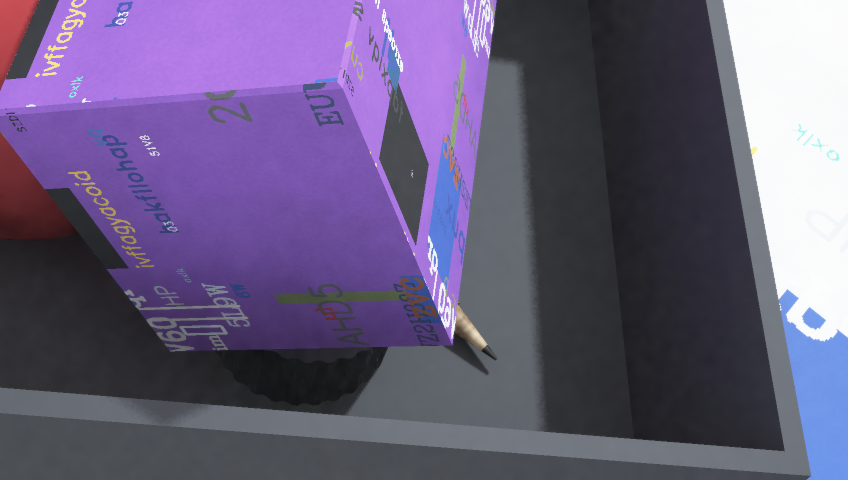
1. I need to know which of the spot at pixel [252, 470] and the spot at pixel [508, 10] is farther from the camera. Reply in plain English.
In terms of distance to the camera, between the spot at pixel [252, 470] and the spot at pixel [508, 10] the larger belongs to the spot at pixel [508, 10].
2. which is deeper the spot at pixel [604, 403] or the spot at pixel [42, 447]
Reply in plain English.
In this photo, of the spot at pixel [604, 403] and the spot at pixel [42, 447], the more distant one is the spot at pixel [604, 403].
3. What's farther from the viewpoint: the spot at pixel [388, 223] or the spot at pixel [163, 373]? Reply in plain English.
Out of the spot at pixel [388, 223] and the spot at pixel [163, 373], the one further from the camera is the spot at pixel [163, 373].
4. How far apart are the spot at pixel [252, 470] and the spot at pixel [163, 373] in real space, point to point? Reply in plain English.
As the crow flies, the spot at pixel [252, 470] to the spot at pixel [163, 373] is 7.3 cm.
